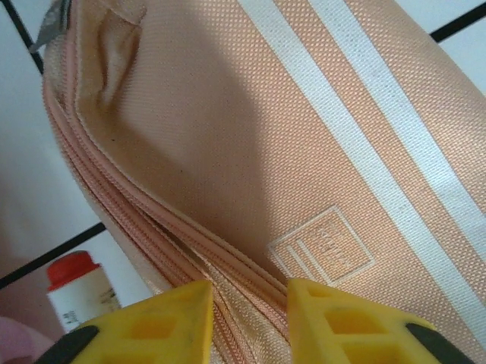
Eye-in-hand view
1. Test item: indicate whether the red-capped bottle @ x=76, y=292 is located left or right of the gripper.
left
